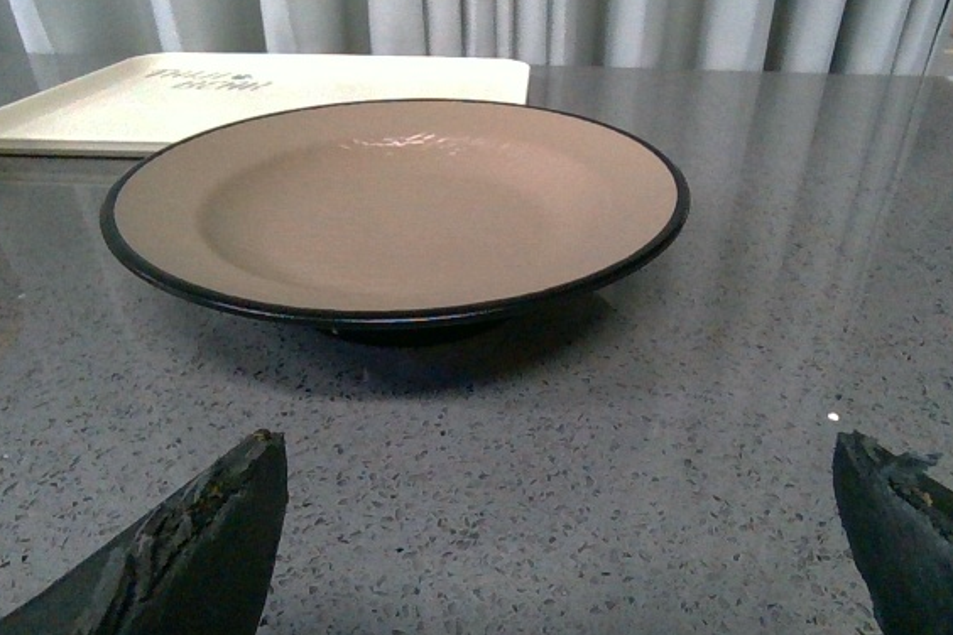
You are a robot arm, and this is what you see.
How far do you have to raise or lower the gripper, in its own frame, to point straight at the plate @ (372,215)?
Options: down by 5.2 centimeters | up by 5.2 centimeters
down by 5.2 centimeters
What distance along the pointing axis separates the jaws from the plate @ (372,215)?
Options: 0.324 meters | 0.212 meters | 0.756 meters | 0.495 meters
0.212 meters
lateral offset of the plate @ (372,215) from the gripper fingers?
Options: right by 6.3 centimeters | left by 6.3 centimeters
left by 6.3 centimeters
